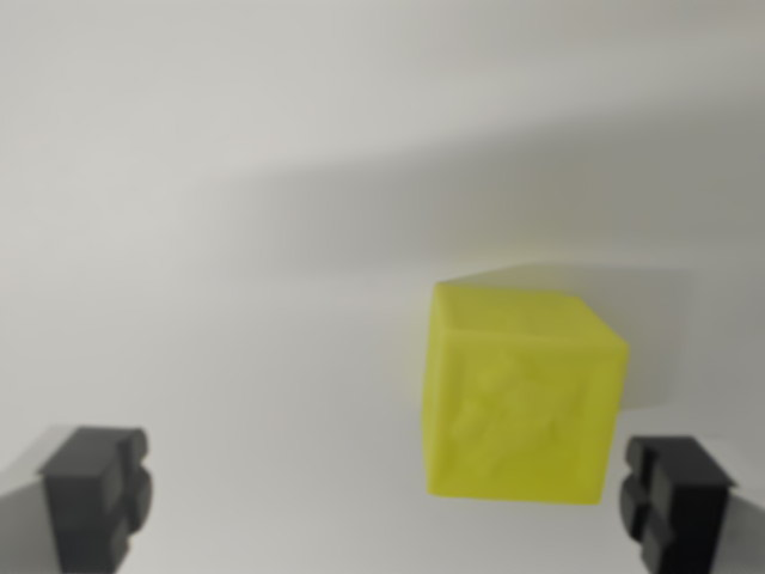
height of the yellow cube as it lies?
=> As it sits, the yellow cube is 0.053 m tall.
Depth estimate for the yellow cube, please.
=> Measured from the camera, the yellow cube is 0.176 m away.
